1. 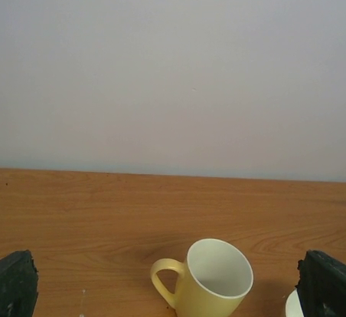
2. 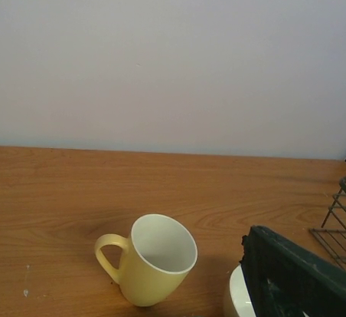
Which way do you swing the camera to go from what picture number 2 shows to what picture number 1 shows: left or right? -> left
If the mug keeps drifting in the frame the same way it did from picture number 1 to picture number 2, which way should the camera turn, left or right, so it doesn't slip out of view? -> left
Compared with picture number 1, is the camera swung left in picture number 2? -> no
